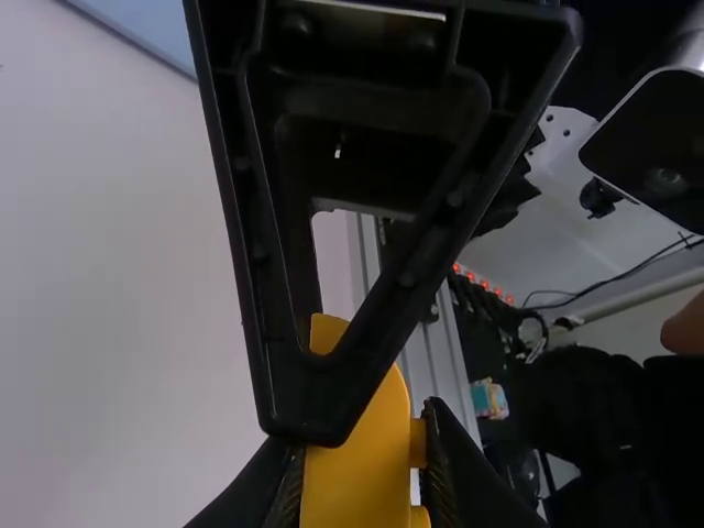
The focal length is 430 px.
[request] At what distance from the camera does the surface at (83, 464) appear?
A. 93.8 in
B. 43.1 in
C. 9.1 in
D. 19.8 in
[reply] C.
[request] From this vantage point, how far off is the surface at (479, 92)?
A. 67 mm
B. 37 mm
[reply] A.
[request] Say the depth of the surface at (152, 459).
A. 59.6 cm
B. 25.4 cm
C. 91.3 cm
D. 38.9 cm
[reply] B.
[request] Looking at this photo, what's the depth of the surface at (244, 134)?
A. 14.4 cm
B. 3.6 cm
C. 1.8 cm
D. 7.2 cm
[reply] D.
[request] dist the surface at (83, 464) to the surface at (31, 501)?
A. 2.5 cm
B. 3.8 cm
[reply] A.
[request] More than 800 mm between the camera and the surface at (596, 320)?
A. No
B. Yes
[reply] B.
